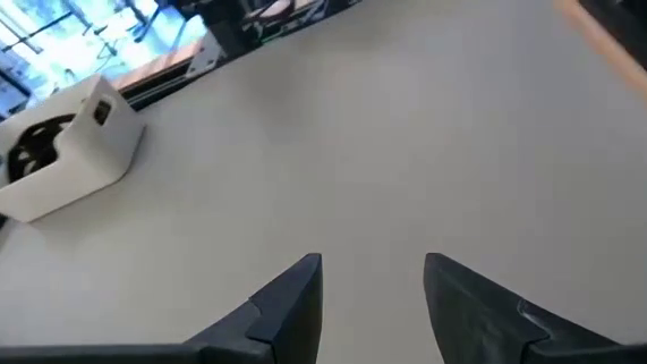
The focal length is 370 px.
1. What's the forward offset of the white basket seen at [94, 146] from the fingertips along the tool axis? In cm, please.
31.3 cm ahead.
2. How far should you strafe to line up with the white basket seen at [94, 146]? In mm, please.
Looks like 288 mm to the left.
